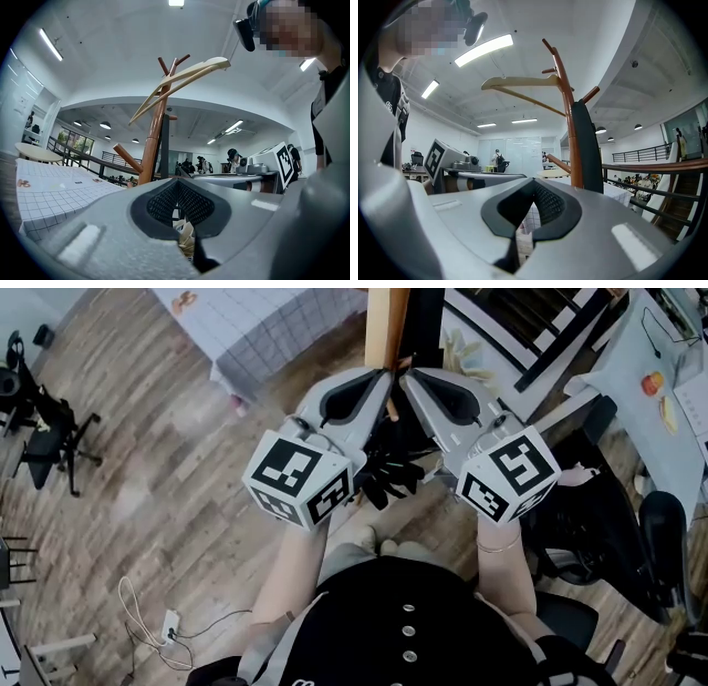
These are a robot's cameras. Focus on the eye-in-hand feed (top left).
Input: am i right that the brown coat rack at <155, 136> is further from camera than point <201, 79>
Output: no
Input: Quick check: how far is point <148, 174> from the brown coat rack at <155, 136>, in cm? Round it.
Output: 10 centimetres
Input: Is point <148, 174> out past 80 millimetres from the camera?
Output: yes
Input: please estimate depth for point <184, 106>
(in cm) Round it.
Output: 138 centimetres
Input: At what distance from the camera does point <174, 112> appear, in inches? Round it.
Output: 144 inches
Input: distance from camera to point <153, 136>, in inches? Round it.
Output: 9 inches
